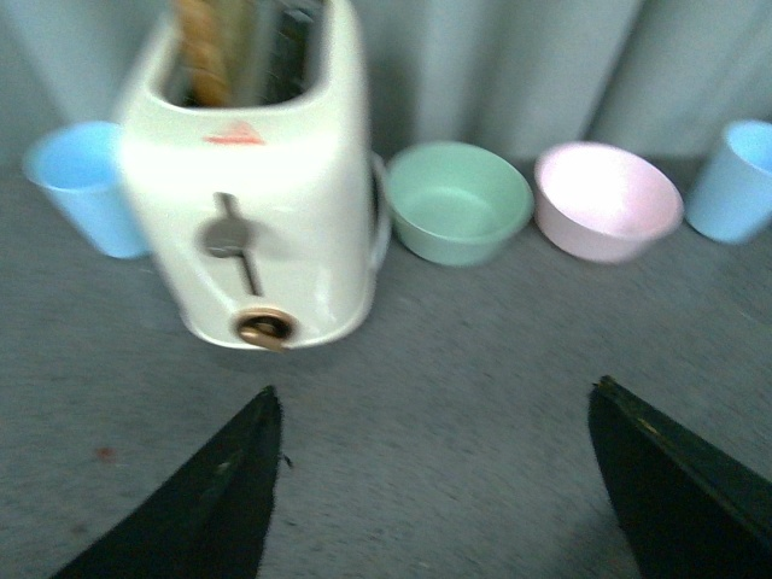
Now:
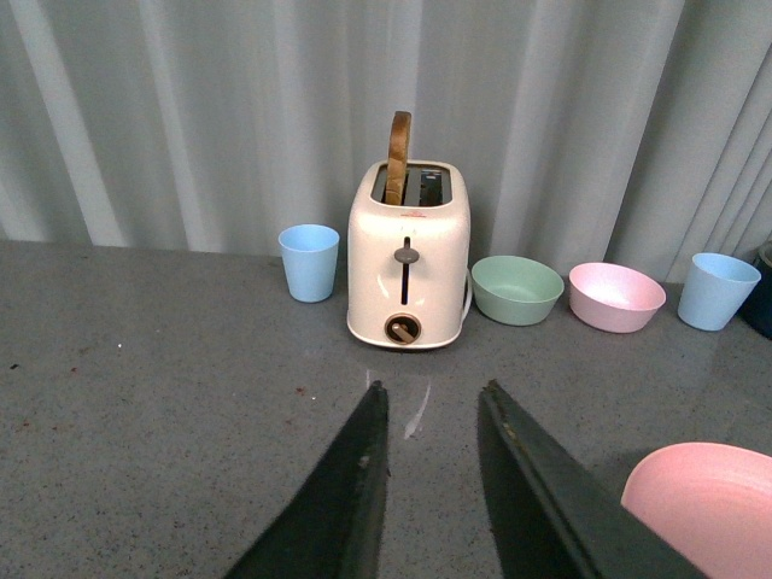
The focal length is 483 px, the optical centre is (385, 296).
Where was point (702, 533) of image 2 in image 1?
out of view
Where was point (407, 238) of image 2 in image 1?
[225, 195]
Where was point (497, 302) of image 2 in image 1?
[428, 238]
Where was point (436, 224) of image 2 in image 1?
[284, 157]
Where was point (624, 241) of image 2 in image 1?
[619, 97]
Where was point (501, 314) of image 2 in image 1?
[434, 252]
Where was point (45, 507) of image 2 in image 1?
out of view
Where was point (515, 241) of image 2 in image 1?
[454, 113]
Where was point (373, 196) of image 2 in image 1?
[162, 85]
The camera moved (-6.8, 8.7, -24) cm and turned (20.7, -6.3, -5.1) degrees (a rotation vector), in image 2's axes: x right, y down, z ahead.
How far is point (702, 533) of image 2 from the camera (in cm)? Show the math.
Same point in image 1: out of view, so can't triangulate
Depth by eye ~ 37.9 cm
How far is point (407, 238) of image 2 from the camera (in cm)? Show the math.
Same point in image 1: (225, 195)
Lens distortion: small
Corrected for the turn = (225, 195) rotated by (-20.7, 6.3, 5.1) degrees = (286, 361)
Disparity in y = 361 - 238 = 123 px
Pixels from centre = 361 - 296 = 65 px
Depth = (focal length * move down - pixels from centre * move ahead) / disparity = (483 * 8.7 - 65 * (-24)) / 123 = (4202.1 - (-1560)) / 123 = 5762.1 / 123 = 46.8 cm
